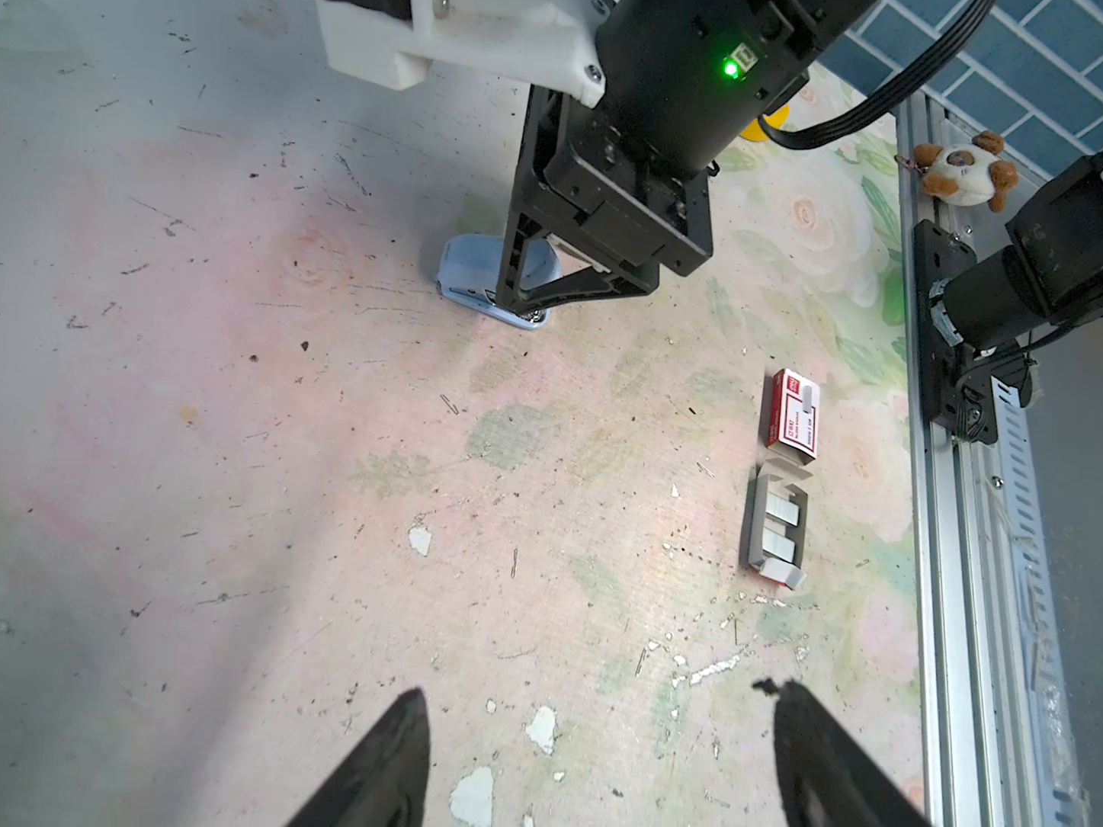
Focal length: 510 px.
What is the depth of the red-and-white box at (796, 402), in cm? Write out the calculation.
Real span ≈ 4.9 cm
Edges: (792, 448), (799, 374)
Span in the image = √((799 - 792)² + (448 - 374)²) = 74 px
Depth = focal length · real span / span in the image = 510 · 4.9 / 74 = 33.8 cm
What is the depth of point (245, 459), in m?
0.217
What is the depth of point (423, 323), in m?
0.266
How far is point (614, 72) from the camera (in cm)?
16.2
